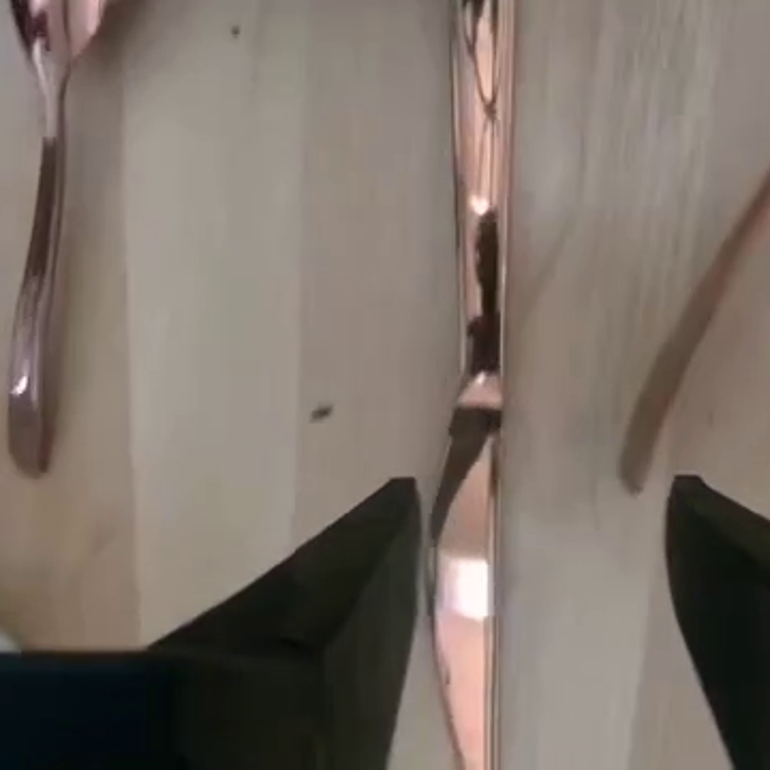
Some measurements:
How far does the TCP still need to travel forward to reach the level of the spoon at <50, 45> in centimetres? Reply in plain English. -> Approximately 9.5 centimetres.
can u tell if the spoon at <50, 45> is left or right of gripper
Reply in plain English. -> left
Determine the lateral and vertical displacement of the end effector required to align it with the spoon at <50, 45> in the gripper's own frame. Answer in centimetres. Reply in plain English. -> Move 11.6 centimetres left and 7.6 centimetres up.
